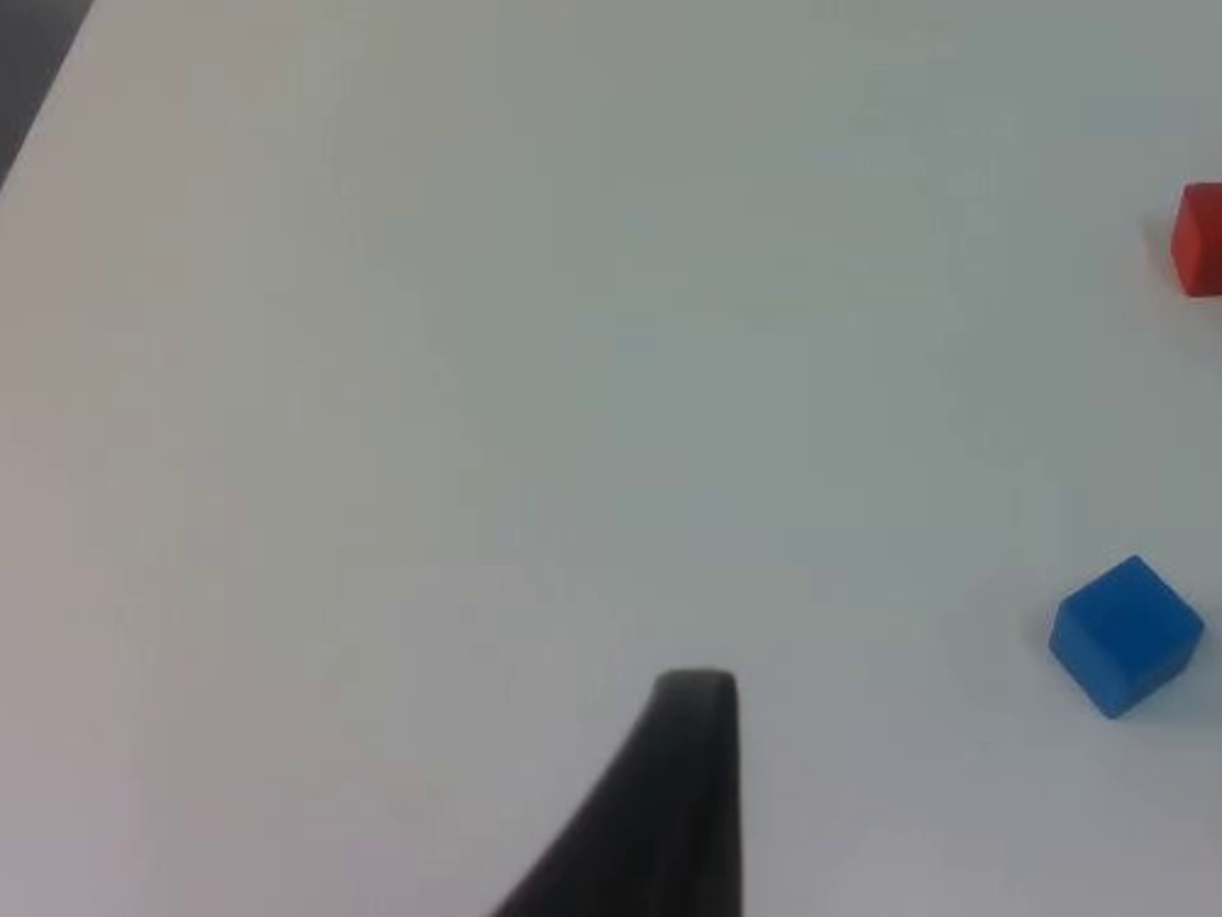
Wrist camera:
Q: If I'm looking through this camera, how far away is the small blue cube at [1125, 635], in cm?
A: 41.9 cm
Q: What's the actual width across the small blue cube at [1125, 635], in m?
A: 0.037 m
